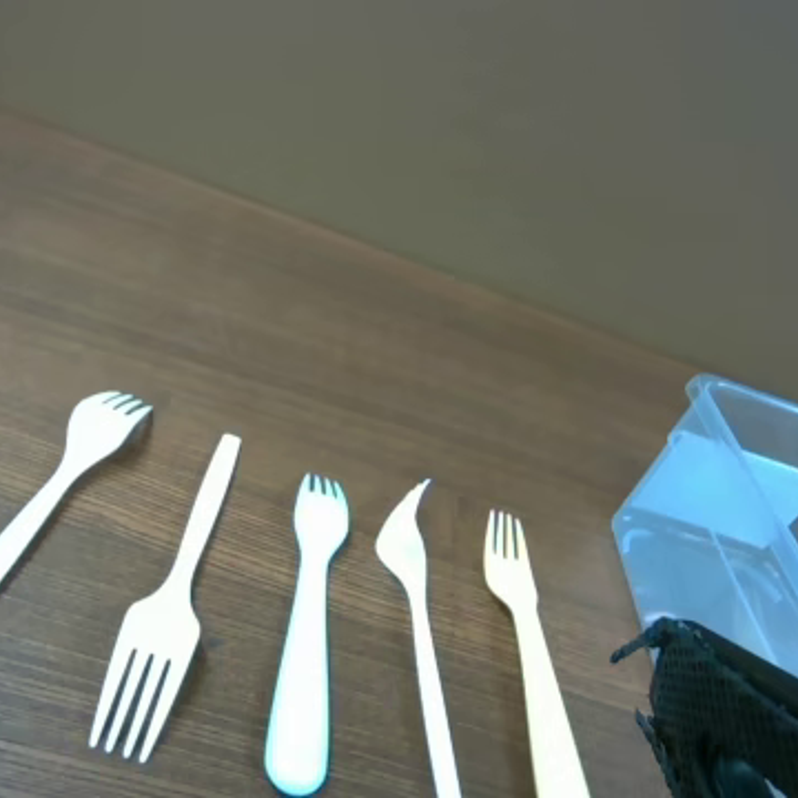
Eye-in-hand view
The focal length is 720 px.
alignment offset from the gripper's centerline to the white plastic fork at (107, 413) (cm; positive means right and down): -10, 8
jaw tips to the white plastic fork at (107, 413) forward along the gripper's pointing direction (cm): 23
